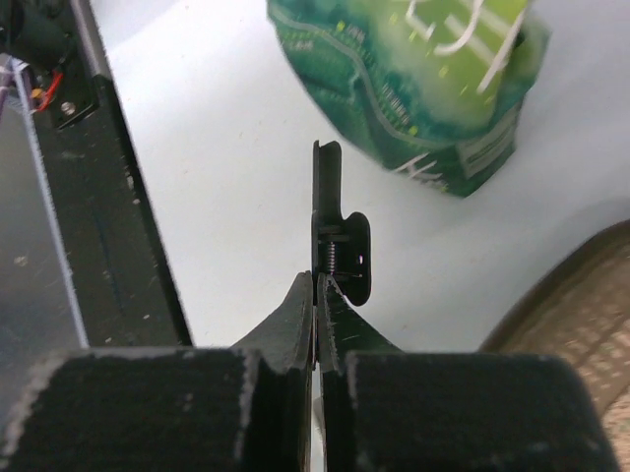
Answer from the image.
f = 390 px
the clip at (335,236) depth (from camera): 0.157 meters.
point (111,324) distance to camera: 0.434 meters.
shallower of point (454,161) and the bag at (423,78): The bag at (423,78).
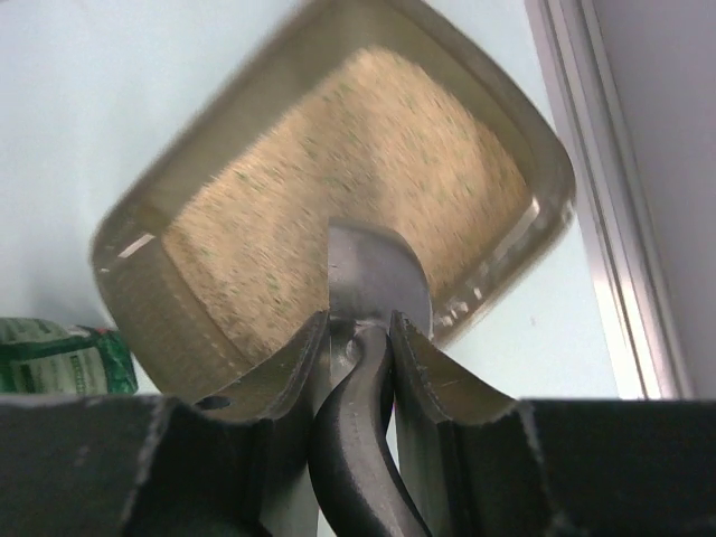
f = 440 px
the scoop at (374,273) depth (from camera): 0.164 meters.
point (424,386) distance to camera: 0.085 meters.
shallower of point (350,462) and point (358,159): Point (350,462).
